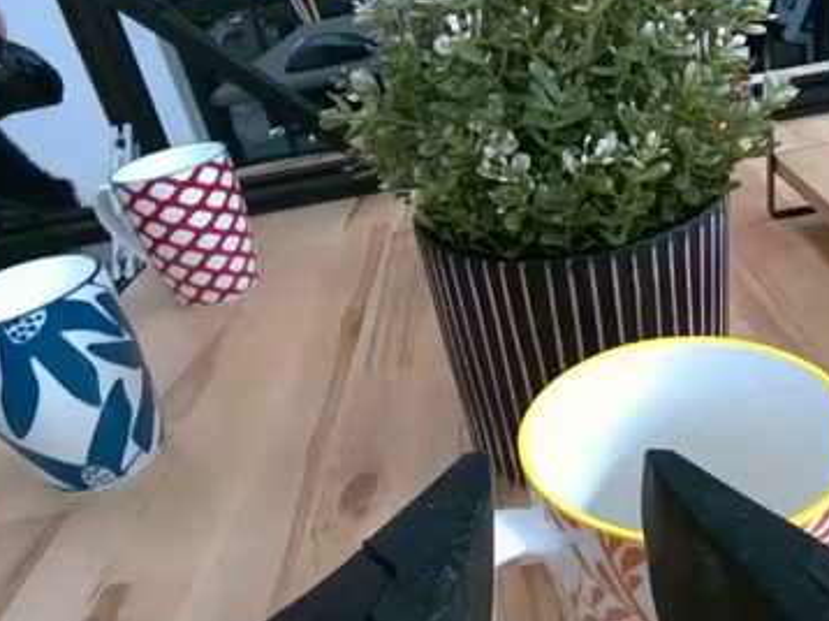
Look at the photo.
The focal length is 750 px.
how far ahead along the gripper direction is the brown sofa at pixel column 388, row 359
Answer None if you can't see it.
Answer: None
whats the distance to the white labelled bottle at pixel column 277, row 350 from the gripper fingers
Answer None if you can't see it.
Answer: None
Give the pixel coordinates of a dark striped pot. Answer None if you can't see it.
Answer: column 573, row 323
